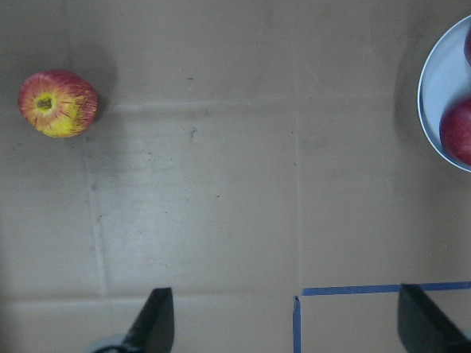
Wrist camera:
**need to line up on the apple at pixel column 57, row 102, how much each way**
21.1 cm left and 9.9 cm up.

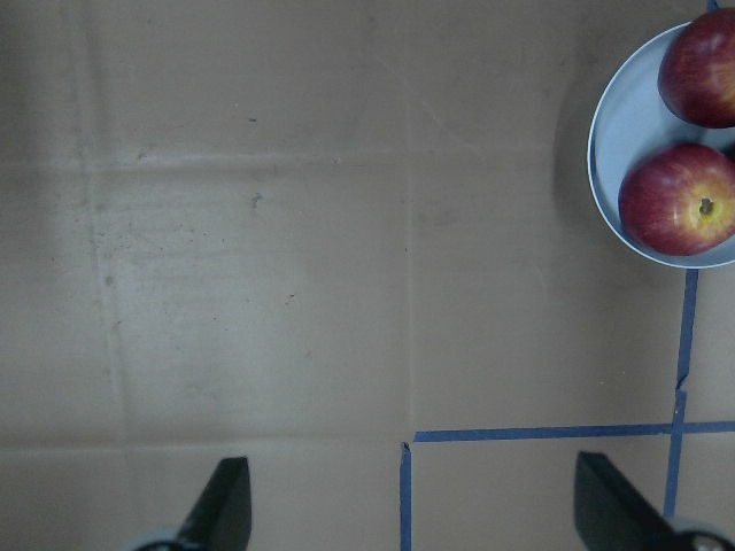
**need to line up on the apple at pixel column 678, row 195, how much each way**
19.4 cm right and 9.4 cm up.

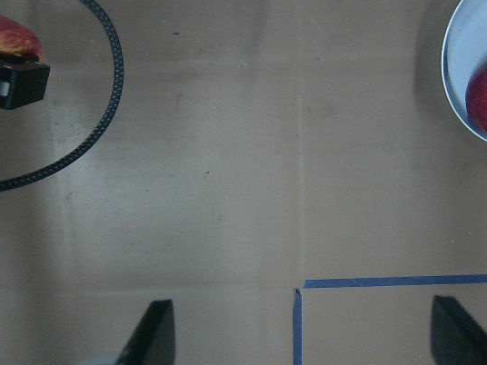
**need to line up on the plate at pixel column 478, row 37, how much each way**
18.9 cm right and 15.0 cm up.

